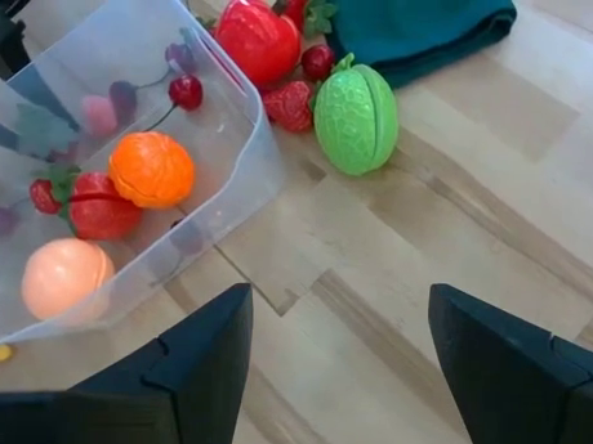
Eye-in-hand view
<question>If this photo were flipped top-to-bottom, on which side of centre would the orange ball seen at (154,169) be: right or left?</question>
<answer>Left.</answer>
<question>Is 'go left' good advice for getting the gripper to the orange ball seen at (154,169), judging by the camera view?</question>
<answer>Yes.</answer>
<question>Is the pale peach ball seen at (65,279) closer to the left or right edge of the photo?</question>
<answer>Left.</answer>
